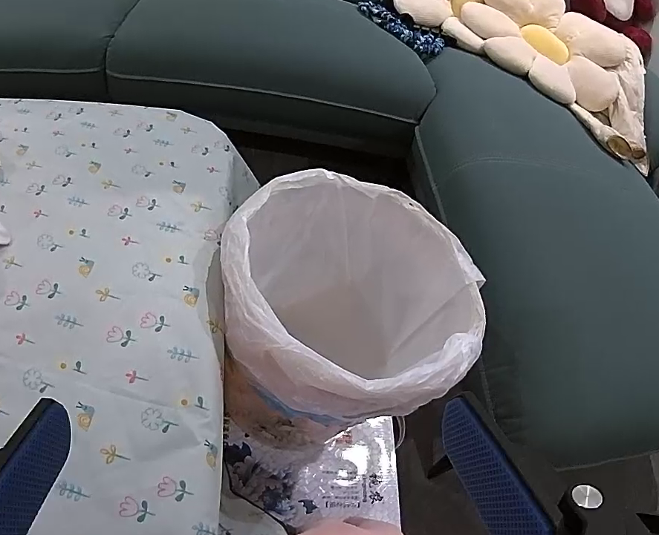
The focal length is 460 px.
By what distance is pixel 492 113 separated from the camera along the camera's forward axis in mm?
919

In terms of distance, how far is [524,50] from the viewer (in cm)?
113.9

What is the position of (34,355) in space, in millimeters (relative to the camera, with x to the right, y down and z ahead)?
(-224, 68, 297)

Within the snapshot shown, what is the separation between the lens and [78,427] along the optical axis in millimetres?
278

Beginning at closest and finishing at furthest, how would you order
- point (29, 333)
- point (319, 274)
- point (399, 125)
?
1. point (29, 333)
2. point (319, 274)
3. point (399, 125)

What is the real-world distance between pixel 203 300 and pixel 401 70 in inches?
31.11

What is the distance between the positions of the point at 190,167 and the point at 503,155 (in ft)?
1.957

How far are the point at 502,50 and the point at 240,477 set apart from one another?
122.0 centimetres

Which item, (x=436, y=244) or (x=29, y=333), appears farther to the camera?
(x=436, y=244)

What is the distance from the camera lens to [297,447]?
1.843 feet

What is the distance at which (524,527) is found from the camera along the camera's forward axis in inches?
2.92

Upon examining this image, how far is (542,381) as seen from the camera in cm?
55.5

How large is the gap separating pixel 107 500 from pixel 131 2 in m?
1.056

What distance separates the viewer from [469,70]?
1057mm

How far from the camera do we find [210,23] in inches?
33.82

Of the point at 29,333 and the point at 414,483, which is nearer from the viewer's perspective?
the point at 29,333

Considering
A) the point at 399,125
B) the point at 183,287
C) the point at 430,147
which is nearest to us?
the point at 183,287

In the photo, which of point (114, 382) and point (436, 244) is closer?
point (114, 382)

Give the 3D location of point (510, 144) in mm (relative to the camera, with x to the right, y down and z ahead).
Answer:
(366, -241, 846)

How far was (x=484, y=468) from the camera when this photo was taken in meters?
0.094

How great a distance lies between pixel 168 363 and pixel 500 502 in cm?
29.5

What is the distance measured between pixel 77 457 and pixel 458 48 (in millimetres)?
1309

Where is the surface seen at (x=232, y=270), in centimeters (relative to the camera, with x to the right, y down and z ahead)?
(-7.6, 0.2, 36.1)
